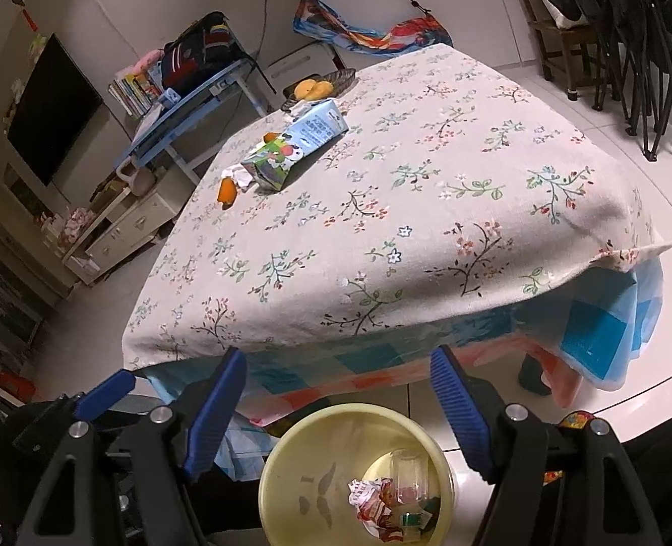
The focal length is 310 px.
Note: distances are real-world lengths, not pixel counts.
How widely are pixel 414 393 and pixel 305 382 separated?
294 millimetres

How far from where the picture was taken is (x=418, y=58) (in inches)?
16.56

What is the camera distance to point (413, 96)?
0.33 metres

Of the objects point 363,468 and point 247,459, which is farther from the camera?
point 363,468

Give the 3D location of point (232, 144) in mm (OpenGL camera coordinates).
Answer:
(-206, 255, -555)

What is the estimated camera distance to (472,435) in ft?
0.23

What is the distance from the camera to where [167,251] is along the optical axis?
374 mm

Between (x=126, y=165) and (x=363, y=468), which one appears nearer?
(x=363, y=468)

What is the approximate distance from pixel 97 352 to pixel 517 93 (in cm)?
212.8

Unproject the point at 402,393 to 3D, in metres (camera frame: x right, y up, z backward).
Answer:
(0.124, -0.227, -0.541)

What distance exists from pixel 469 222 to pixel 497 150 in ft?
0.25

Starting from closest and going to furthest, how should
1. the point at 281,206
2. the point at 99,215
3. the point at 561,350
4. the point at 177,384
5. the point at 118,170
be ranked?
the point at 561,350 < the point at 281,206 < the point at 177,384 < the point at 118,170 < the point at 99,215

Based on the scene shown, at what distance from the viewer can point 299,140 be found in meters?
0.31

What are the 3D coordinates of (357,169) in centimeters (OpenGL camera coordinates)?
(2.0, 9.4, -26.9)

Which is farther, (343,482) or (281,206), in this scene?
(343,482)

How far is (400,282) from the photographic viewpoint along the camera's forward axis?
18.2cm

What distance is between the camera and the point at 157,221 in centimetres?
160.2

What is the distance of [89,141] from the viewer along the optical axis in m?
1.53

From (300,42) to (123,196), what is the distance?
1320 mm

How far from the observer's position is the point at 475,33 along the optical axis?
914 millimetres

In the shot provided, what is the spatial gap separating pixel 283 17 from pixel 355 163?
4.582 feet

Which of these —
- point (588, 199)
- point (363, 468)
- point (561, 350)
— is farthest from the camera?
point (363, 468)

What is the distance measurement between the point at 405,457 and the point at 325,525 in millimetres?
178
